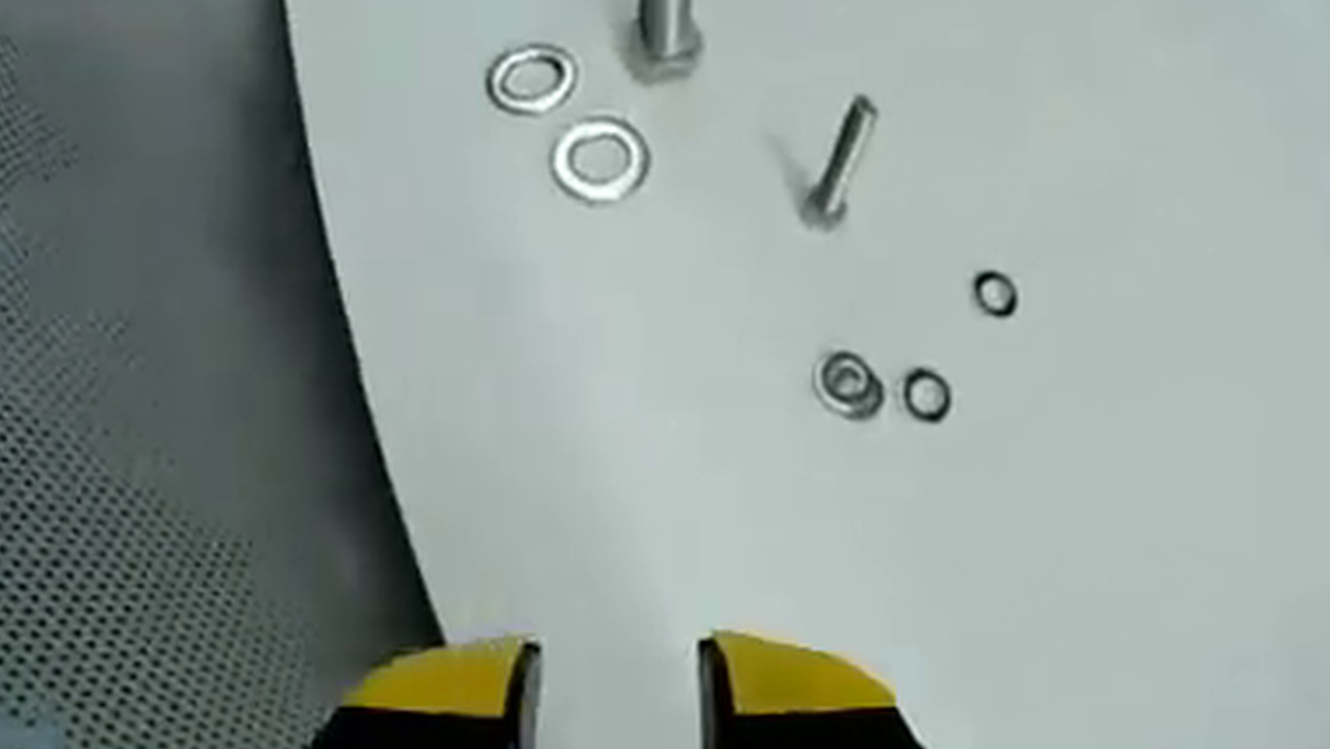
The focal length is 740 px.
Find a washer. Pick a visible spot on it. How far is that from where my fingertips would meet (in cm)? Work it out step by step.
Where the fingertips would meet: pixel (647, 618), depth ~ 12.8 cm
Washer: pixel (607, 131), depth ~ 27.5 cm
Ahead = object depth - fingertip depth = 27.5 - 12.8 = 14.7 cm
Right of the fingertips ~ -0.3 cm
Down from the fingertips ~ -12.5 cm
Total distance = sqrt(ahead**2 + right**2 + down**2) = sqrt(14.7**2 + (-0.3)**2 + (-12.5)**2) = 19.3 cm
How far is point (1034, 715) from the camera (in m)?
0.182
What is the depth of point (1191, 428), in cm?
21.2
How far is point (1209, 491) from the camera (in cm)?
20.2
